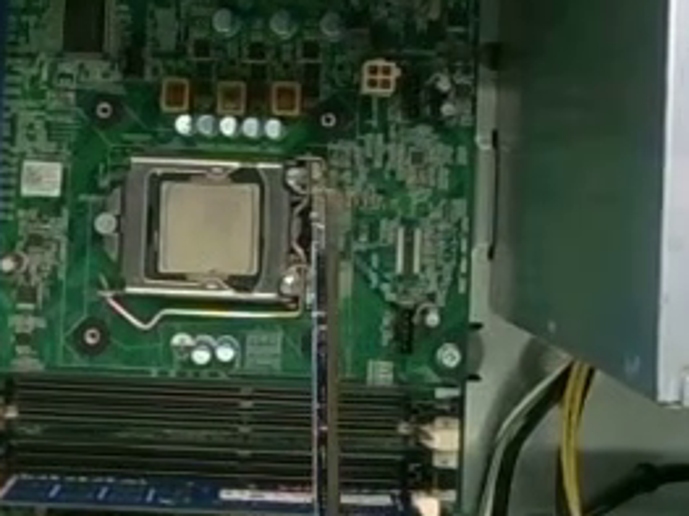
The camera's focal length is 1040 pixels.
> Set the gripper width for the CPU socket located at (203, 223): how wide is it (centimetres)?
5.6 centimetres
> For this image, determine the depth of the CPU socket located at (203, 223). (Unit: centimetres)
33.9 centimetres
